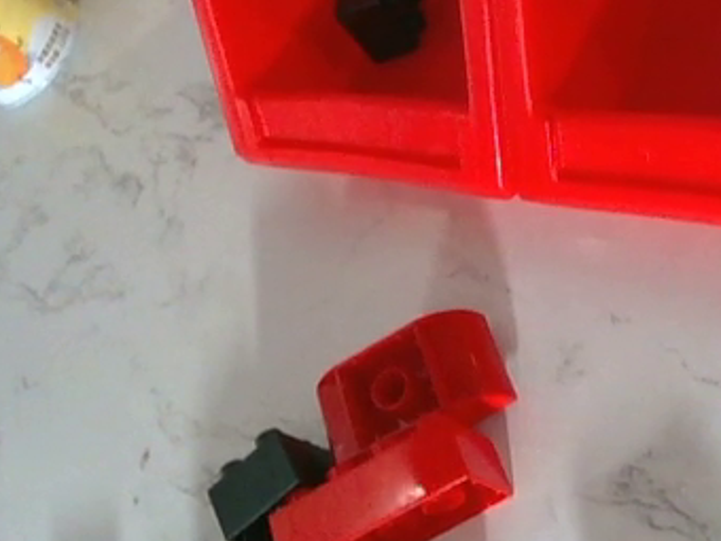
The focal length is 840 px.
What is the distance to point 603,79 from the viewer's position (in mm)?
256

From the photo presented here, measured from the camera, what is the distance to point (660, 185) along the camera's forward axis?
0.22m

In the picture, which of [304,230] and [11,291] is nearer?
[304,230]

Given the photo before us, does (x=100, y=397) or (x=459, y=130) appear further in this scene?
(x=100, y=397)

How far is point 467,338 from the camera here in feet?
0.82

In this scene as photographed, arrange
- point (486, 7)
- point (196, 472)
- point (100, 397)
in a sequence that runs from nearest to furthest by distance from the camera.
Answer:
point (486, 7), point (196, 472), point (100, 397)

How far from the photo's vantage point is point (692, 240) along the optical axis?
9.51 inches

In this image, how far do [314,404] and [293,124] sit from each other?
100 millimetres

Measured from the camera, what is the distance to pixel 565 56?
237mm

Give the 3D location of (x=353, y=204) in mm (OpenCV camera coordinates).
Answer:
(-2, -25, 321)

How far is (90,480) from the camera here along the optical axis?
1.117ft

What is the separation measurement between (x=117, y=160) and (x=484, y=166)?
0.23 m

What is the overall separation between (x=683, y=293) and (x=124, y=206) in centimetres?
26.3

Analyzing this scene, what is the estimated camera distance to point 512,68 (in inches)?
8.87

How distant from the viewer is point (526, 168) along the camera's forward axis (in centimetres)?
23.8

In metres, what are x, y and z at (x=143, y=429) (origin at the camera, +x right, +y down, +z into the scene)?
(-0.085, 0.063, 0.336)

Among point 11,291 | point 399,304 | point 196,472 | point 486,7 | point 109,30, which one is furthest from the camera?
point 109,30

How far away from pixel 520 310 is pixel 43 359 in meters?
0.23

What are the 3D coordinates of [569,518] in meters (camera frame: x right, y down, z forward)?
(0.059, 0.070, 0.230)

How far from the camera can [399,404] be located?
0.817 ft

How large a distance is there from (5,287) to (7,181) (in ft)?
0.23

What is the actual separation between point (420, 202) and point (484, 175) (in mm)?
56

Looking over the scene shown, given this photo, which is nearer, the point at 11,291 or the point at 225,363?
the point at 225,363
